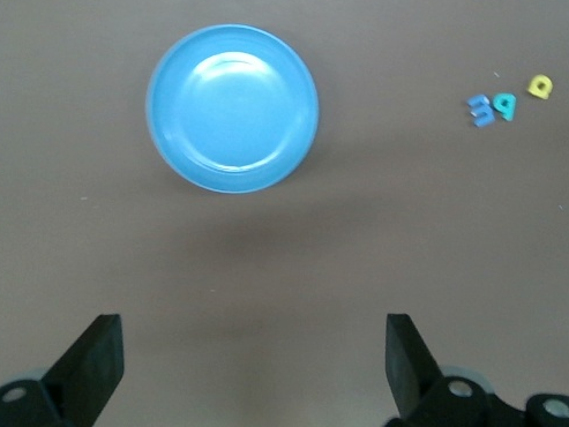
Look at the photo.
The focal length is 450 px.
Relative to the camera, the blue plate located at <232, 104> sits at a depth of twenty-one inches.
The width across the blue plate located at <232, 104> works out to eight inches.
